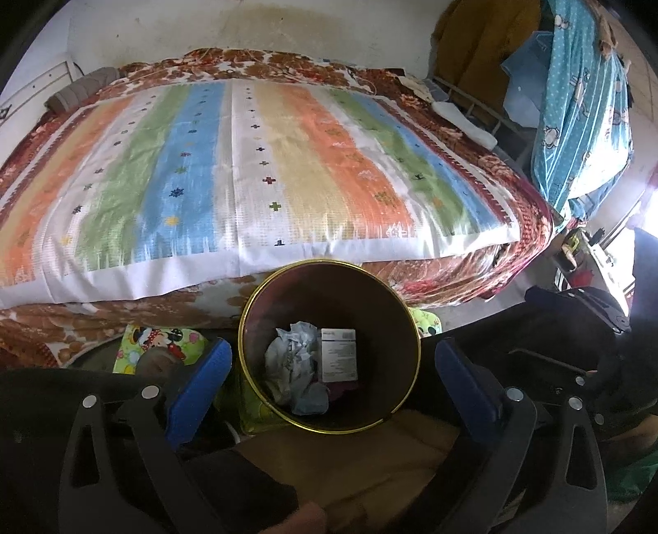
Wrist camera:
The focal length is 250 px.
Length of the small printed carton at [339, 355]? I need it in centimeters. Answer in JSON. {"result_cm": 10.1}
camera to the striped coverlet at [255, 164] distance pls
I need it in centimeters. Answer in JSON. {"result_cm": 39.1}
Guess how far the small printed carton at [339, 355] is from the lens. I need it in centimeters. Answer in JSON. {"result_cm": 44.7}
